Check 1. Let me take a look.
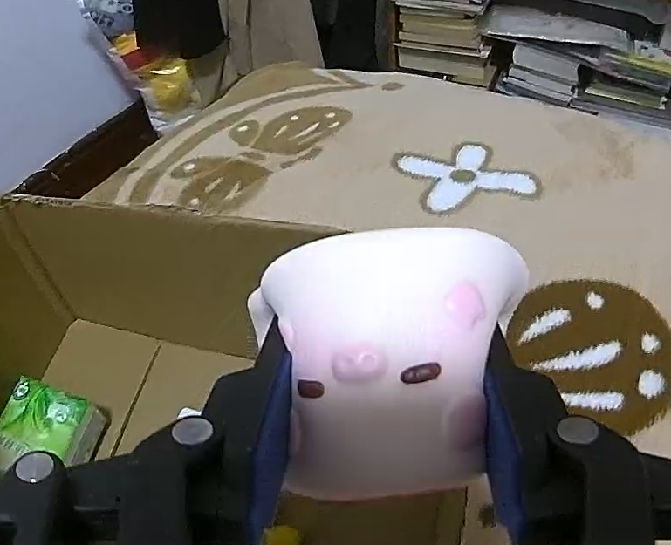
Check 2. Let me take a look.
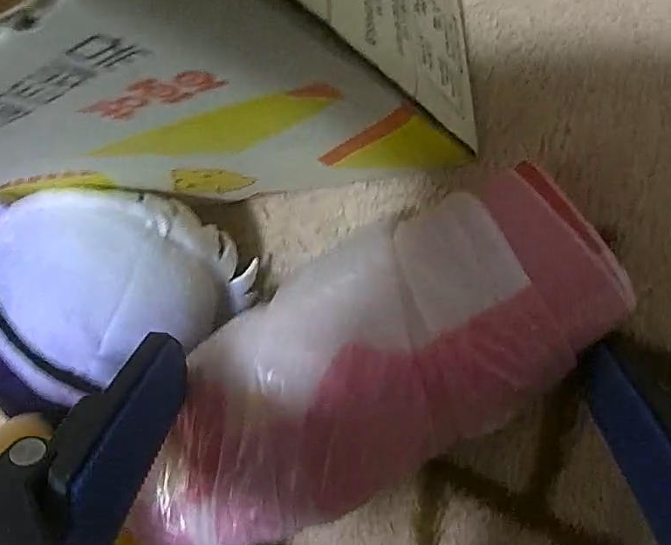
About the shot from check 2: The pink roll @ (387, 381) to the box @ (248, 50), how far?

6.5 centimeters.

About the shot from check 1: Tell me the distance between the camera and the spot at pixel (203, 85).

111.4 centimeters.

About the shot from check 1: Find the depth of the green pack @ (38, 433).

23.7 centimeters.

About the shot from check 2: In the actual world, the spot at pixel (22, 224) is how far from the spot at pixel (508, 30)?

13.9 centimeters.

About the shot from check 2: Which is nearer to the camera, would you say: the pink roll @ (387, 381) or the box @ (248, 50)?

The box.

